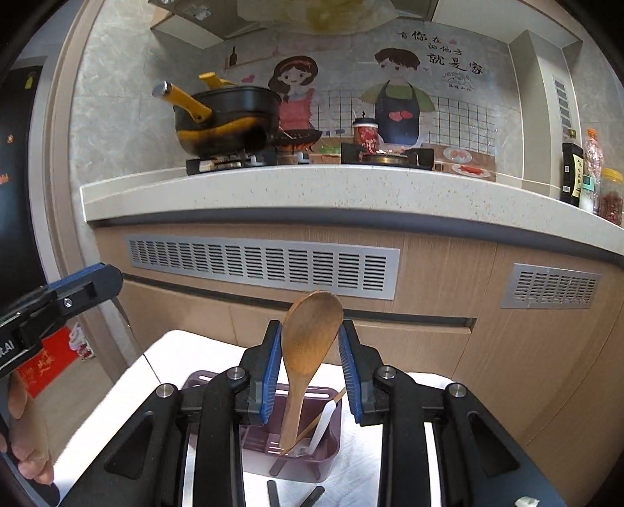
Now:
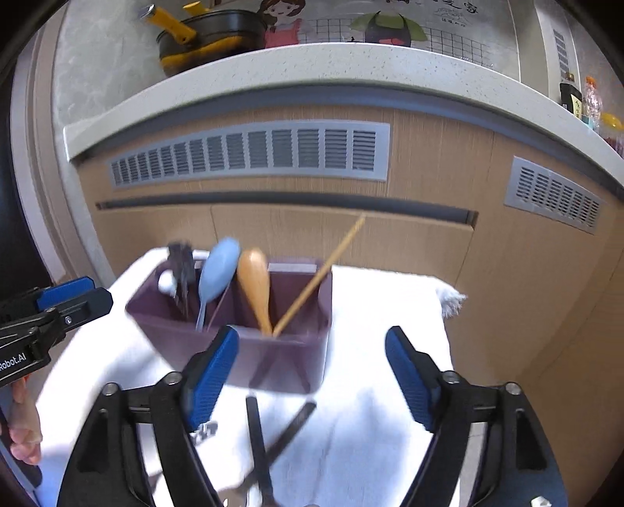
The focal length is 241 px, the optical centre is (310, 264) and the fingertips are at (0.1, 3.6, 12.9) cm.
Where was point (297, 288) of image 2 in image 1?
[312, 412]
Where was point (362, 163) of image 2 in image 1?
[372, 284]
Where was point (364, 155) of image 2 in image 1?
[374, 277]
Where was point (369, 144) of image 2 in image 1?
[379, 268]
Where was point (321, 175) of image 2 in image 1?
[334, 293]
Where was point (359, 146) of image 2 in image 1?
[370, 269]
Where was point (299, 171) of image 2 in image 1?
[313, 289]
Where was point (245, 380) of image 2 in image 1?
[266, 469]
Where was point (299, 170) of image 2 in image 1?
[313, 287]
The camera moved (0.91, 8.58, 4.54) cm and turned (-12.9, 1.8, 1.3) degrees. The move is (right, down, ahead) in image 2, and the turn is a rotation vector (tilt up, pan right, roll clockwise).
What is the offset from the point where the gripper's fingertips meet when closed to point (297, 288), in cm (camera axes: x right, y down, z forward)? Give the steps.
Match in image 1: (312, 412)
Lens distortion: too large to triangulate
Estimated depth ~ 22.5 cm
Right of the camera = (x - centre x) * depth / focal length = (297 - 310) * 22.5 / 241 = -1.2 cm
Down from the camera = (y - centre y) * depth / focal length = (288 - 264) * 22.5 / 241 = 2.2 cm
Offset = (right, down, depth) - fingertips = (-1.2, 2.2, 22.5) - (0.1, 3.6, 12.9) = (-1.3, -1.4, 9.6) cm
Is that point where the fingertips would close? no
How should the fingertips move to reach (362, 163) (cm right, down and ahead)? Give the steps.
Match in image 1: (372, 284)
Lens distortion: too large to triangulate
Estimated depth ~ 29.9 cm
Right of the camera ~ 7.0 cm
Down from the camera ~ -13.7 cm
Offset = (right, down, depth) - fingertips = (7.0, -13.7, 29.9) - (0.1, 3.6, 12.9) = (6.9, -17.3, 17.0) cm
Is that point where the fingertips would close? no
